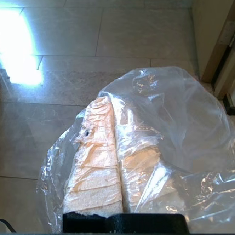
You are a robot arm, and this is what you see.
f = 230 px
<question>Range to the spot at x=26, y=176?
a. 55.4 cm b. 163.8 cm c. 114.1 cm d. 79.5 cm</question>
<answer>d. 79.5 cm</answer>
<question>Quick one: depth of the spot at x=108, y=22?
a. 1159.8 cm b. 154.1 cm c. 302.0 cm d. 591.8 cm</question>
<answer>b. 154.1 cm</answer>
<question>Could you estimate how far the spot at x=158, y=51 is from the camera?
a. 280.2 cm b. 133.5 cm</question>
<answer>b. 133.5 cm</answer>
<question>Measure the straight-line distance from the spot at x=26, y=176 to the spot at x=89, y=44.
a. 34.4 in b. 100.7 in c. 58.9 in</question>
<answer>a. 34.4 in</answer>
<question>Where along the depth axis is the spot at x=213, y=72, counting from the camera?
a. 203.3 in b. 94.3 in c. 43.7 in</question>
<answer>c. 43.7 in</answer>
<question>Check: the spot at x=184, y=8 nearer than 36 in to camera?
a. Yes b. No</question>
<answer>b. No</answer>
